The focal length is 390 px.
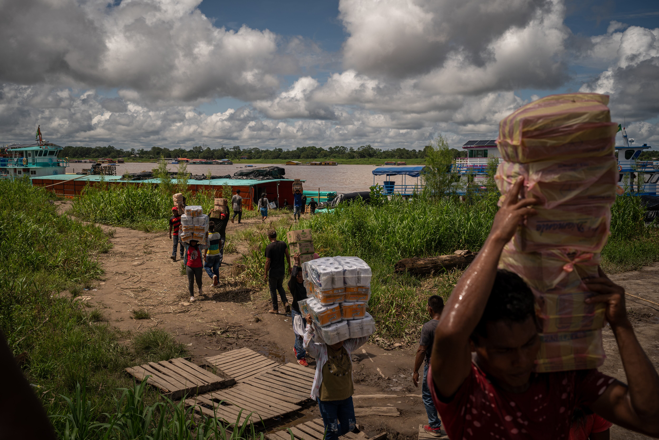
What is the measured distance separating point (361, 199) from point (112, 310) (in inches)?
354

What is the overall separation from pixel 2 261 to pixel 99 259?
2801 millimetres

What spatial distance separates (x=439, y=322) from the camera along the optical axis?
134cm

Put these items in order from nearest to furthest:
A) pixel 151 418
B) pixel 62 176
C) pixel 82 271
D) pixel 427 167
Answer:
pixel 151 418, pixel 82 271, pixel 427 167, pixel 62 176

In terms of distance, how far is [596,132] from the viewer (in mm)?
1402

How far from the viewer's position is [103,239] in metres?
13.2

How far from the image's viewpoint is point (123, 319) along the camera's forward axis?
7801 millimetres

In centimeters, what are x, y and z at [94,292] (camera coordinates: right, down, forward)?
(-549, 169, 916)

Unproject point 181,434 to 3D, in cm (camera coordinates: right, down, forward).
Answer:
(-129, 187, 343)

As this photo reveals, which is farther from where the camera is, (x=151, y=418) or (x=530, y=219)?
(x=151, y=418)

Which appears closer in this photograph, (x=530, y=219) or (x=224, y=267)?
(x=530, y=219)

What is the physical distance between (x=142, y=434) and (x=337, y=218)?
32.8 ft

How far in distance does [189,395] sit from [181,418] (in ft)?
6.42

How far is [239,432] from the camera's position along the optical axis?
405 centimetres

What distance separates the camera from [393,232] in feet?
37.3

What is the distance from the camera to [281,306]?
919cm

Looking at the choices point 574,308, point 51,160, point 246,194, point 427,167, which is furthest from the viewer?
point 51,160

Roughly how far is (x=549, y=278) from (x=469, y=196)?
15737 mm

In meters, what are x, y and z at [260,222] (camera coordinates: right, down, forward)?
(-3.35, 0.11, 19.02)

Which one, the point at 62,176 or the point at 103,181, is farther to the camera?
the point at 62,176

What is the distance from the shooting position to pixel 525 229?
1481 mm

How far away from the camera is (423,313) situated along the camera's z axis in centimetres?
800

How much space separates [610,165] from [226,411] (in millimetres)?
4842
